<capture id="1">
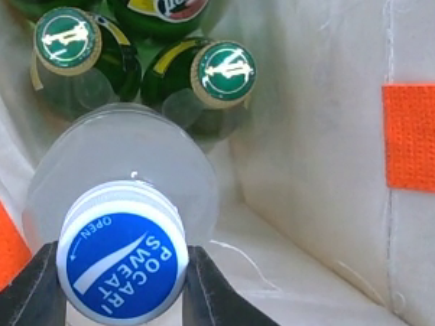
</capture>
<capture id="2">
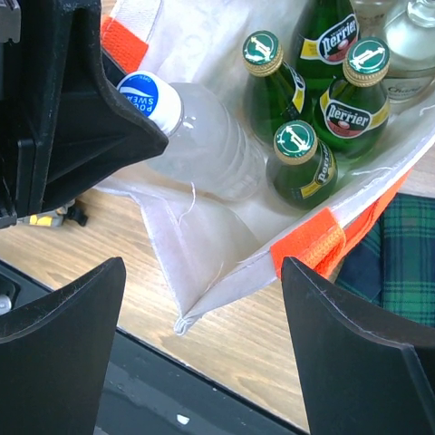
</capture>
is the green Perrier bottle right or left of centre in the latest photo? Right.
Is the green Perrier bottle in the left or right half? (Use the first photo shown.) Left.
